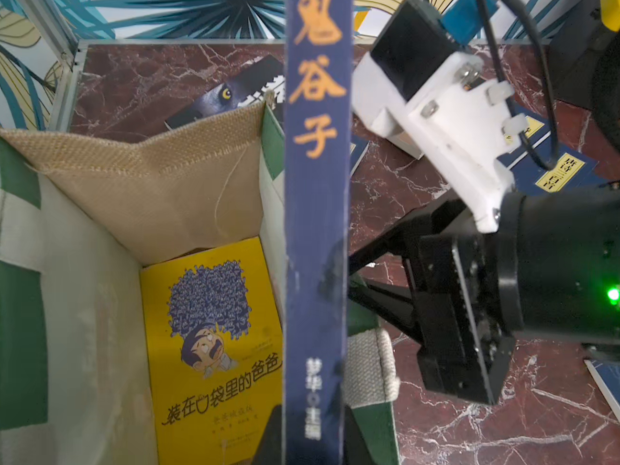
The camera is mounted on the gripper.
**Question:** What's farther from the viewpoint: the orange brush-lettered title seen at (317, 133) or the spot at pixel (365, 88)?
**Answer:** the spot at pixel (365, 88)

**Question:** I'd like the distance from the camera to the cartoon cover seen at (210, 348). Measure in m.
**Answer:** 0.344 metres

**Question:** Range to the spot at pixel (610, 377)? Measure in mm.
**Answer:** 392 millimetres

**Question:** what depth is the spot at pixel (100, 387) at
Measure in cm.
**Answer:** 23.1 centimetres

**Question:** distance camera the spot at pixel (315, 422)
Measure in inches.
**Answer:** 2.4 inches

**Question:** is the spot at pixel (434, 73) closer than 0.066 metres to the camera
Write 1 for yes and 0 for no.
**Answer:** 0

